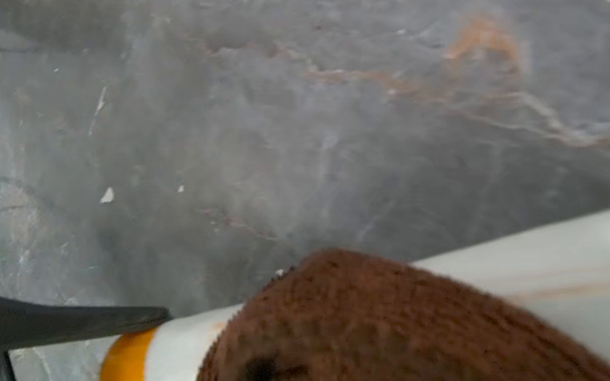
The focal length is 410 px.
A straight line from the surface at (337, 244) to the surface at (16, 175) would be 24.7 centimetres long.
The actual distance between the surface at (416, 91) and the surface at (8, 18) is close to 32.1 centimetres.
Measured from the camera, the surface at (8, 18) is 29.8 centimetres away.
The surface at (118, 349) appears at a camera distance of 11.2 centimetres.
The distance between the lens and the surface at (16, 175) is 26.7 centimetres.
